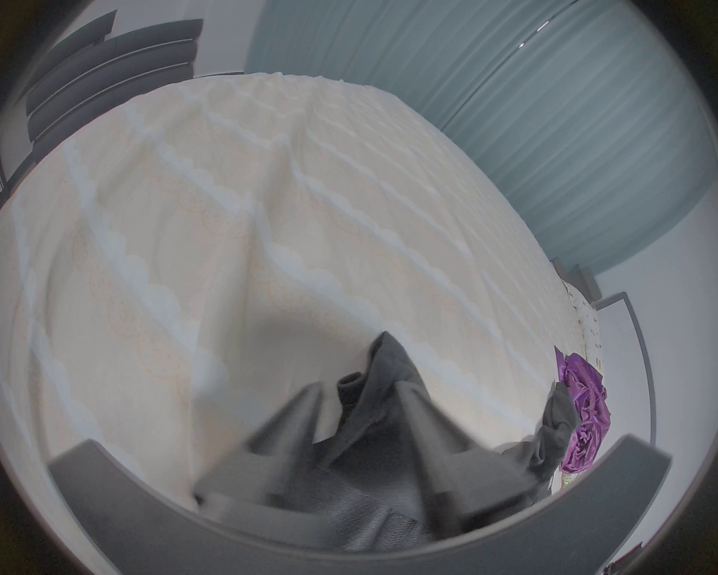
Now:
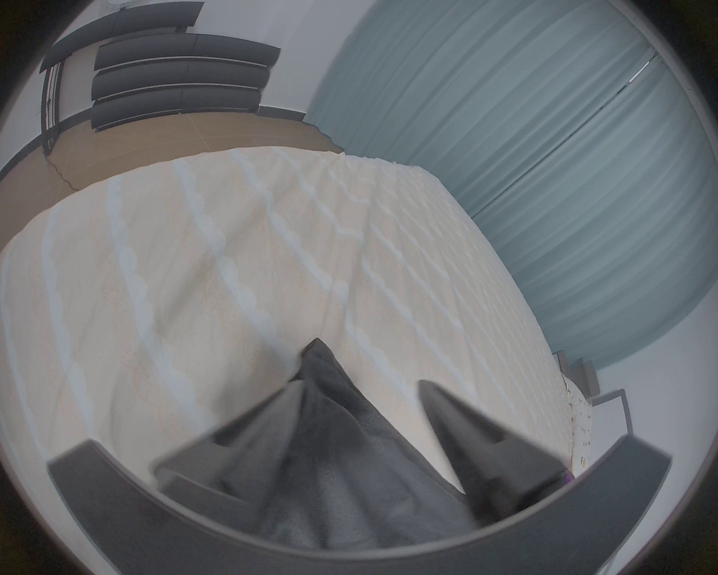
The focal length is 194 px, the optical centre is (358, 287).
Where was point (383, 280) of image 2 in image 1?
[336, 142]
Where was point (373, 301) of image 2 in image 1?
[326, 153]
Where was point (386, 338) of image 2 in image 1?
[347, 181]
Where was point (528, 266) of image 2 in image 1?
[511, 171]
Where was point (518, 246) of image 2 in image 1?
[497, 152]
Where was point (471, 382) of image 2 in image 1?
[466, 241]
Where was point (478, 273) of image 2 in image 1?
[454, 162]
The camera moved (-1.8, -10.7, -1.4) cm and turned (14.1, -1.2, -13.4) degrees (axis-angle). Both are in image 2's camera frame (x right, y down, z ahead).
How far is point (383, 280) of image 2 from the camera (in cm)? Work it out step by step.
In image 1: (336, 142)
Lens distortion: too large to triangulate
Depth by eye ≈ 24.0 cm
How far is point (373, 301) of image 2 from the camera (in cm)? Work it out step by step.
In image 1: (326, 153)
Lens distortion: too large to triangulate
Depth by eye ≈ 21.3 cm
